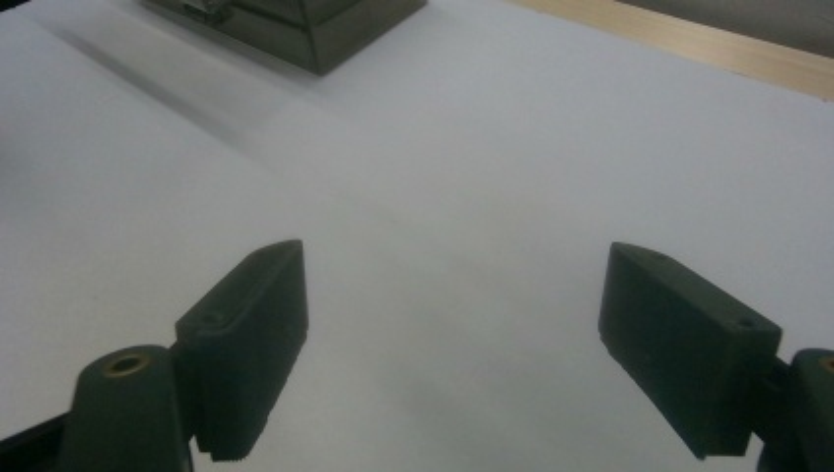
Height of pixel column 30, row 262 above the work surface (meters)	0.000
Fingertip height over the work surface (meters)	0.086
